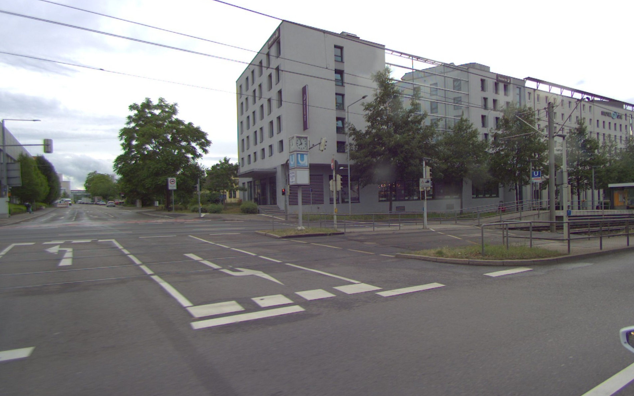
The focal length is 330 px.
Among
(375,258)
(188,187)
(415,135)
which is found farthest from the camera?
(188,187)

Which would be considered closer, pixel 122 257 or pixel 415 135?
pixel 122 257

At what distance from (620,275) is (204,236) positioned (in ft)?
44.5

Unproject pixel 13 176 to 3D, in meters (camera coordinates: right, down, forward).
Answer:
(-33.27, -2.24, 36.08)

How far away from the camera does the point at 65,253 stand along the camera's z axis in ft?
31.4

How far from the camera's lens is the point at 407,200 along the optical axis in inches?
1903

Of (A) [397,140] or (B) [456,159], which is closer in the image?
(A) [397,140]

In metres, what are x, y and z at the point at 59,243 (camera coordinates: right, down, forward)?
(-9.30, 1.58, 11.84)

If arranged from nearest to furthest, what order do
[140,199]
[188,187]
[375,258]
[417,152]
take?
[375,258], [417,152], [188,187], [140,199]

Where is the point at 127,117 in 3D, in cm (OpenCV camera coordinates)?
(-2460, -1005, 4266)

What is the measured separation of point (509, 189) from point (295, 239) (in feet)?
186

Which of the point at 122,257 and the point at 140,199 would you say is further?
the point at 140,199

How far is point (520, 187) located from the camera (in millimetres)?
58658

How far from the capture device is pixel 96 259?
8.74 m

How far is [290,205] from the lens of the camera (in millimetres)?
39341

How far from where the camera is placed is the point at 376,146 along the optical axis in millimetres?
33039

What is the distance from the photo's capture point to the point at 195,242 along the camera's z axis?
12.4 metres

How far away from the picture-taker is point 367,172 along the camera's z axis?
35320 millimetres

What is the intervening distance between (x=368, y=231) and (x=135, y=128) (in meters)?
37.3

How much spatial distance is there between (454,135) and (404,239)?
34025 millimetres

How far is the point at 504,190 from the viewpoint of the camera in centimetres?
5860

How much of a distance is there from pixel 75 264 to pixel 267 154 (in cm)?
3483

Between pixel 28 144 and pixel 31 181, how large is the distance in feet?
152
